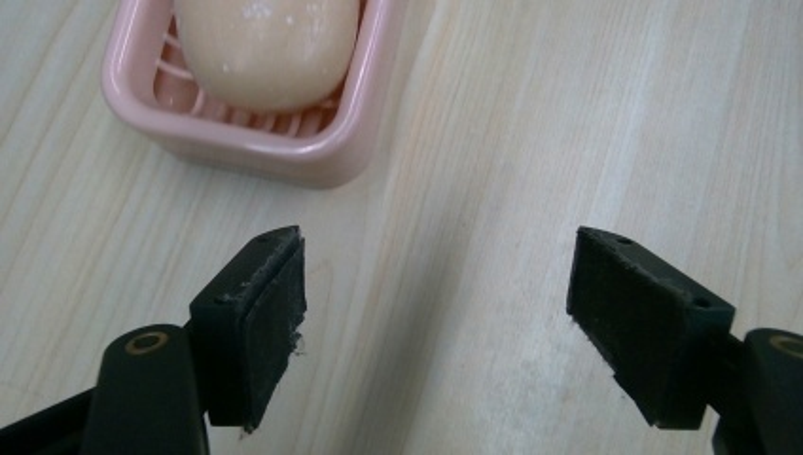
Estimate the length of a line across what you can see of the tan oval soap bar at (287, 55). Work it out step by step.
Physical size: about 5.0 cm
Opposite edges: (184, 55), (351, 55)
Apparent size = 351 - 184 = 167 px
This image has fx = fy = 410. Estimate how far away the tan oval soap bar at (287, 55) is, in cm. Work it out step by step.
Depth = focal length * physical size / apparent size = 410 * 5.0 / 167 = 12.3 cm
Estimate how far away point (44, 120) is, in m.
0.160
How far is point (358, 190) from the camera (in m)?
0.157
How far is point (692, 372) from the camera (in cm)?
6.8
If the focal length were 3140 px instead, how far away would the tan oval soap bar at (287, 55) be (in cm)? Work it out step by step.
Depth = focal length * physical size / apparent size = 3140 * 5.0 / 167 = 94.0 cm
